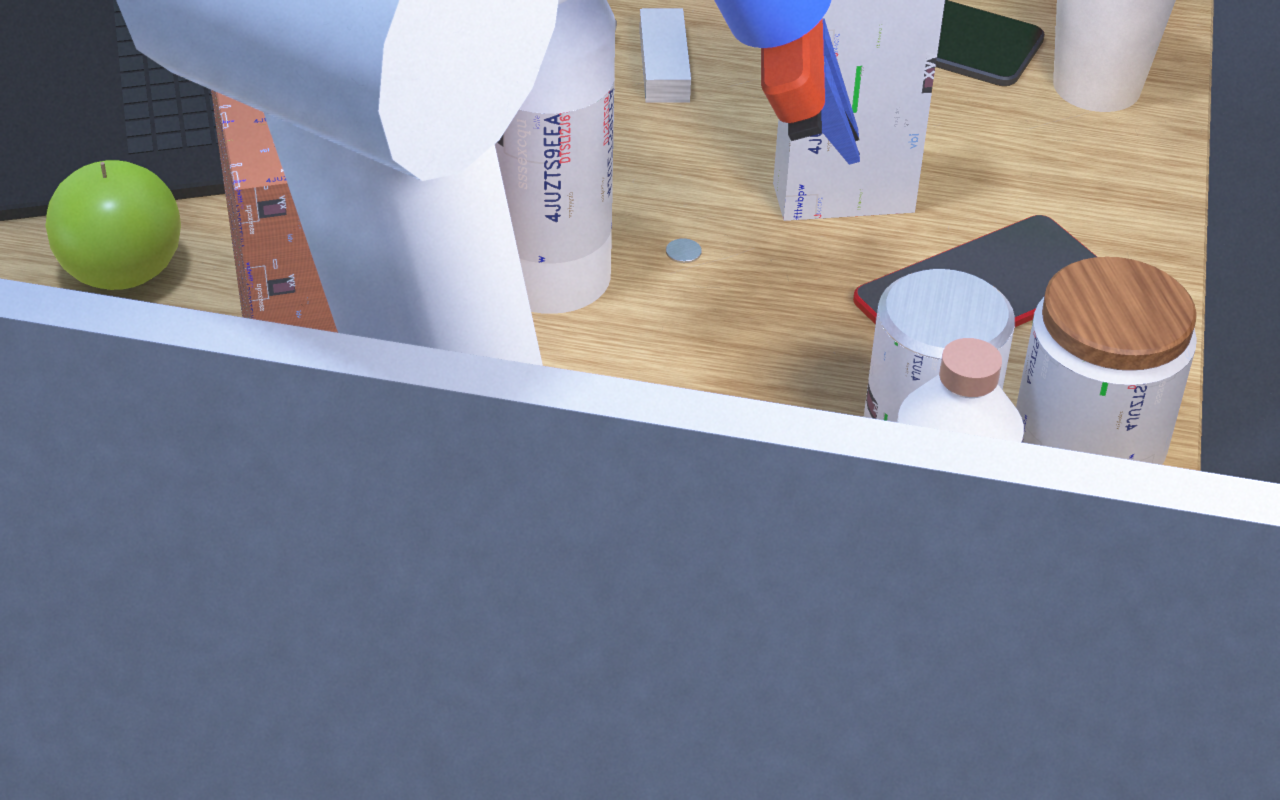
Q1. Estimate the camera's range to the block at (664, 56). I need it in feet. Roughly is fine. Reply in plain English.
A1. Estimated at 5ft.

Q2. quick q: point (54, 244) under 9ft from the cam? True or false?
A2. True.

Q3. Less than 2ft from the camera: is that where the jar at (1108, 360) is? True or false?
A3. False.

